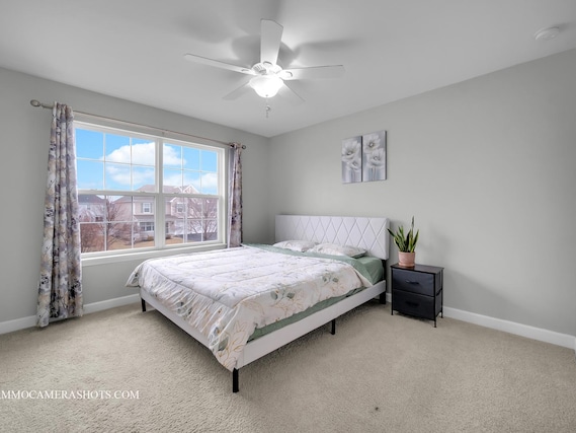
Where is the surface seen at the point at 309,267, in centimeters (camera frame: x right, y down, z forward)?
(23, 53, 272)

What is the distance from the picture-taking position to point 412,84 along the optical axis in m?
2.84

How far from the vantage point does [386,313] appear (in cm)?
300

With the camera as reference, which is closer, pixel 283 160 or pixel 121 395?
pixel 121 395

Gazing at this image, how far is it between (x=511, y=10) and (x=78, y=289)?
4.56 metres

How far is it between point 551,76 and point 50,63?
4585 mm

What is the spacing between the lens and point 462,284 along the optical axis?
2.79m

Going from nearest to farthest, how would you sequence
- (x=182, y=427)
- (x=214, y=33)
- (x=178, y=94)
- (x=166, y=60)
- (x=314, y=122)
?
(x=182, y=427)
(x=214, y=33)
(x=166, y=60)
(x=178, y=94)
(x=314, y=122)

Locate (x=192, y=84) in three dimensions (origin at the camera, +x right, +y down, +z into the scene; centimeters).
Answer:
(-104, -144, 287)

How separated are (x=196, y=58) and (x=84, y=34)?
1.01m

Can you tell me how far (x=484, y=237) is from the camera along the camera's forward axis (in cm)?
265

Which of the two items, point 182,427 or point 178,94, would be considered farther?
point 178,94

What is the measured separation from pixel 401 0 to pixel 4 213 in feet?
12.8

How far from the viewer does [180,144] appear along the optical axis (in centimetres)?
390

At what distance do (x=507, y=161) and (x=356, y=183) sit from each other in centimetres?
166

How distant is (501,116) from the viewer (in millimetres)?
2533

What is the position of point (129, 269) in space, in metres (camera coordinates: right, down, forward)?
(-2.04, 0.68, 3.37)

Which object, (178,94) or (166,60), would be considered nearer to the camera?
(166,60)

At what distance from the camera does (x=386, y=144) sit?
3.37 meters

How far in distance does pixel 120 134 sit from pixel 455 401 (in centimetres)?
428

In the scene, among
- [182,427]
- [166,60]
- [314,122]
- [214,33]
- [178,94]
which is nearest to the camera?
[182,427]

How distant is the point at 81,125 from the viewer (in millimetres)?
3108

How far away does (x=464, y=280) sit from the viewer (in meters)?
2.78
